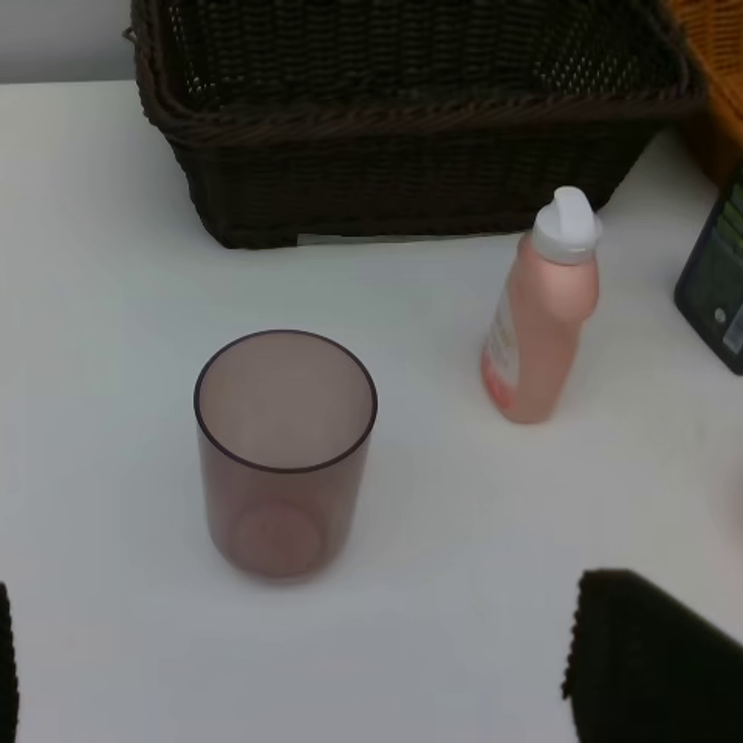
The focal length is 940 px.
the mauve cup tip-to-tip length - 10.6 cm
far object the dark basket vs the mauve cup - The dark basket
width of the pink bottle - 4.0 cm
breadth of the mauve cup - 6.4 cm
